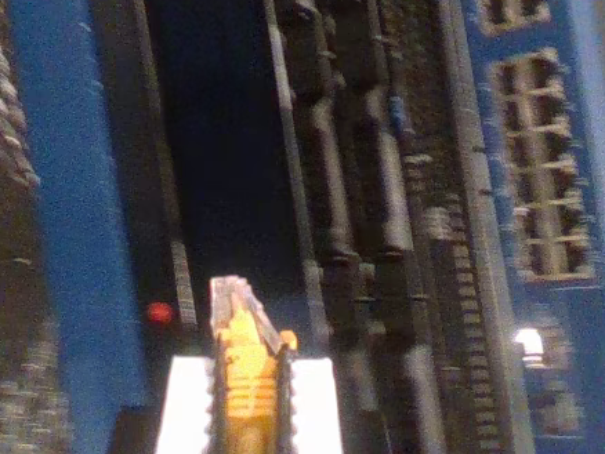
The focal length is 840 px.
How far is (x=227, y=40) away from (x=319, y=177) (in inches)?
3.73

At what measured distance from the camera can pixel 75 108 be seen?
18.06 inches

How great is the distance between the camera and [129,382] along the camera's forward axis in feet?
1.55

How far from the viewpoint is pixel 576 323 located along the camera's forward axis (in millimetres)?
333

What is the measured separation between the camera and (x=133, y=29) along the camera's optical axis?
18.04 inches

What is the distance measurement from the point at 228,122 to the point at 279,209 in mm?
55

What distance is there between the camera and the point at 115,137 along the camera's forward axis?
474 mm

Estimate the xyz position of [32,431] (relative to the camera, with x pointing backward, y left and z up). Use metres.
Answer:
(-0.379, 0.122, -0.092)

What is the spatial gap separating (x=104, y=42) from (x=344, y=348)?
0.733 ft

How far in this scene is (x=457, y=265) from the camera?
348 mm

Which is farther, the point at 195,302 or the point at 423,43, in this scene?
the point at 195,302

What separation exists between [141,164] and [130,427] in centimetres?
27.3

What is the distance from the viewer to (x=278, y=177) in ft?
1.34

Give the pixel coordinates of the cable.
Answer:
(247, 399)

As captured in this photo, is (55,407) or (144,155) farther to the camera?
(144,155)

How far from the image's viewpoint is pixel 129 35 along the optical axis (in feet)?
1.51

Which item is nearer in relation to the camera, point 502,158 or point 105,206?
point 502,158

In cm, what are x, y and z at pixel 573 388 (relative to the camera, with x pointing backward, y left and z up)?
(-33.7, -10.5, -6.2)
